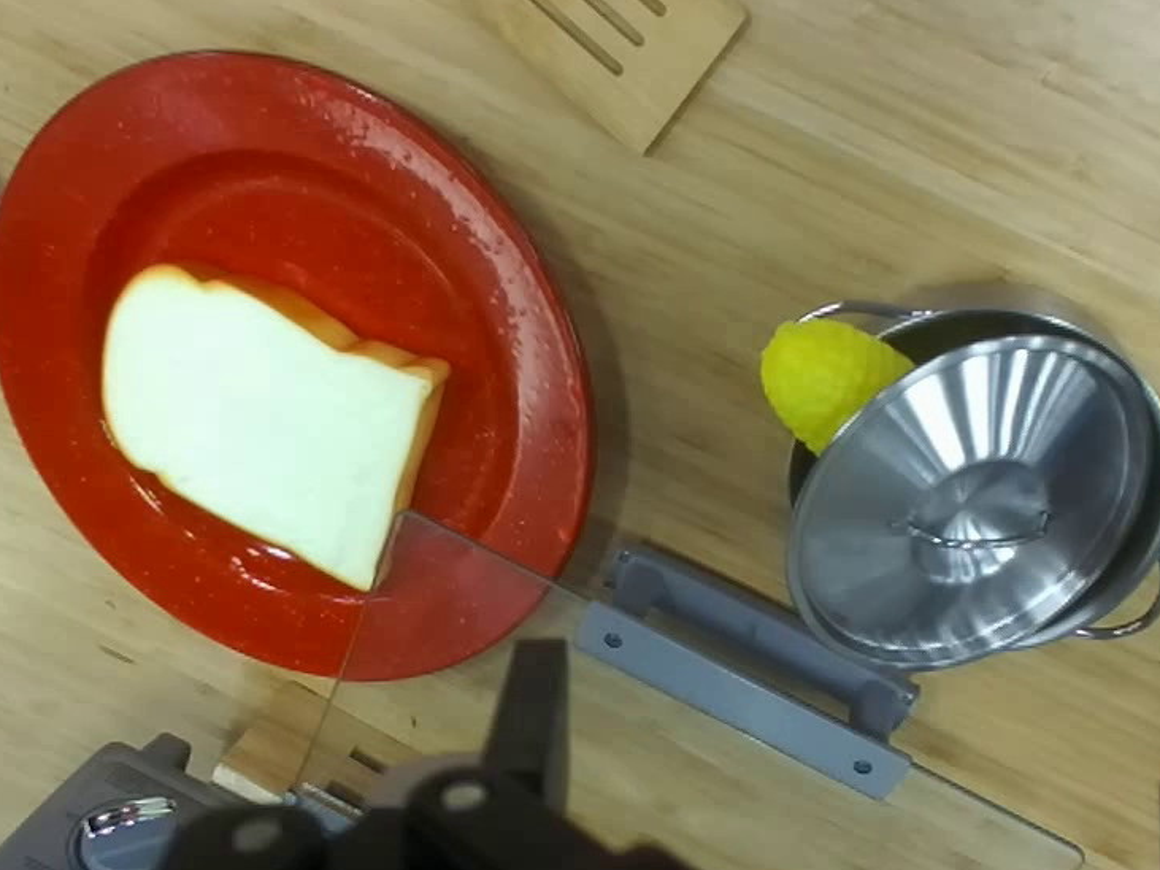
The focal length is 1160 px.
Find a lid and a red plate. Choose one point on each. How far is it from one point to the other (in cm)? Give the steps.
Lid: at (975, 488), depth ≈ 35.0 cm
Red plate: at (227, 162), depth ≈ 44.0 cm
Offset across the image ≈ 28.9 cm
Depth offset = 44.0 - 35.0 = 9.0 cm
Distance = √(offset across the image² + depth offset²) = √(28.9² + 9.0²) = 30.3 cm
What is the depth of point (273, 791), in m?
0.49
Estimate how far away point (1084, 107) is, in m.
0.37
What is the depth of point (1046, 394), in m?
0.34
